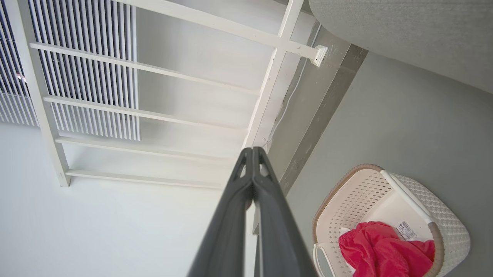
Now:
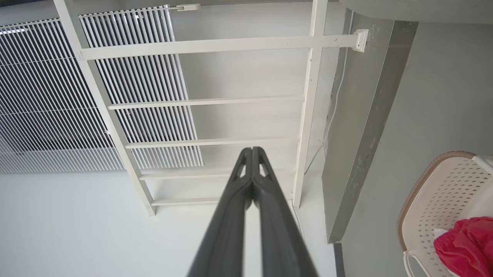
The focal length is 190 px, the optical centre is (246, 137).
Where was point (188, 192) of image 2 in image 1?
[115, 166]
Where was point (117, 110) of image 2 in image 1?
[41, 50]
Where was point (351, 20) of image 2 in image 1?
[315, 35]
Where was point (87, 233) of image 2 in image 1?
out of view
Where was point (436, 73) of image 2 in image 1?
[369, 99]
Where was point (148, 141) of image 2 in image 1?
[75, 98]
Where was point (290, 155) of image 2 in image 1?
[235, 147]
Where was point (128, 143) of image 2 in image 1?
[49, 95]
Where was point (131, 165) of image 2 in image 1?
[47, 122]
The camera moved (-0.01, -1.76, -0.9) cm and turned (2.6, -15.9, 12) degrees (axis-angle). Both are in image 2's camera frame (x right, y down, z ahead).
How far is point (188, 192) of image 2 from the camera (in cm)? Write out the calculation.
Match in image 1: (115, 166)
Lens distortion: small
Corrected for the turn = (115, 166) rotated by (-2.6, 15.9, -12) degrees = (189, 189)
Parallax in y = 189 - 192 = -3 px, too small to triangulate
Estimated depth: about 112.4 cm
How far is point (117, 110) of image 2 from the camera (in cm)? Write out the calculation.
Match in image 1: (41, 50)
Lens distortion: too large to triangulate
Estimated depth: about 84.2 cm
